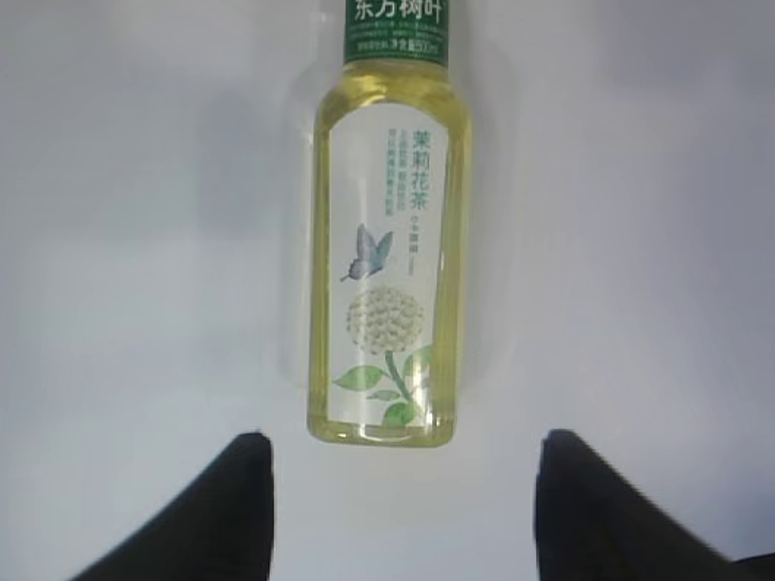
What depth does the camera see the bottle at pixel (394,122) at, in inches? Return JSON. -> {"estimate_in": 10}
